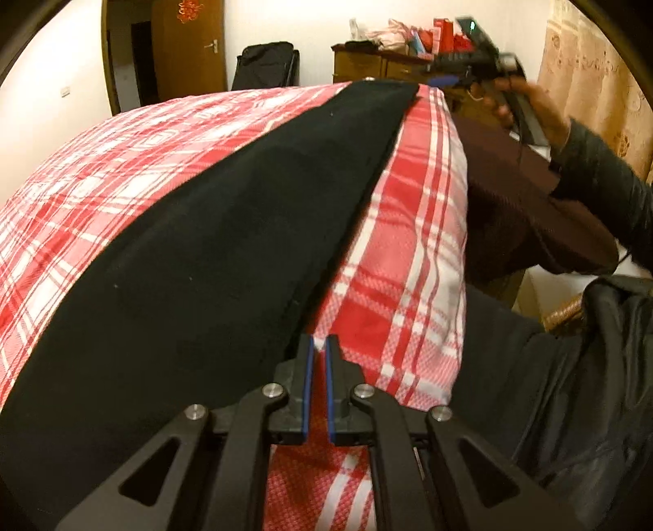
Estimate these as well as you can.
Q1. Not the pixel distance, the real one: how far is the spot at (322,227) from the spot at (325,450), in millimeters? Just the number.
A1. 134

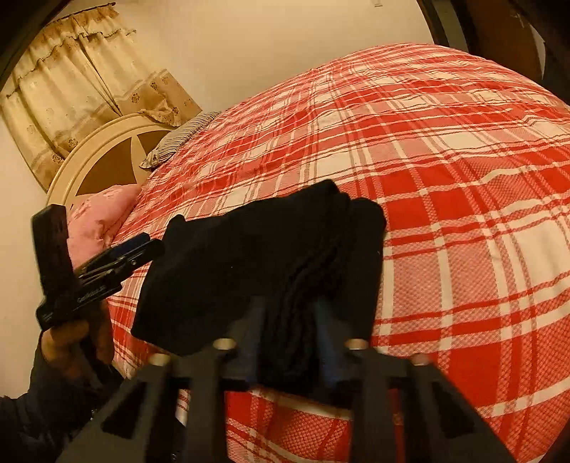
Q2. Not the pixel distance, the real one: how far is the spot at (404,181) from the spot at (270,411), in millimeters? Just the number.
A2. 223

